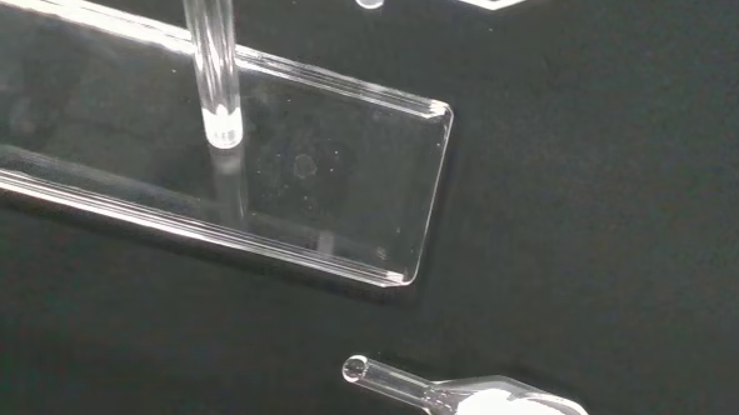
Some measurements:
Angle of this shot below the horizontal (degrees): 65 degrees
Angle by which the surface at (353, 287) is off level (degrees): 0 degrees
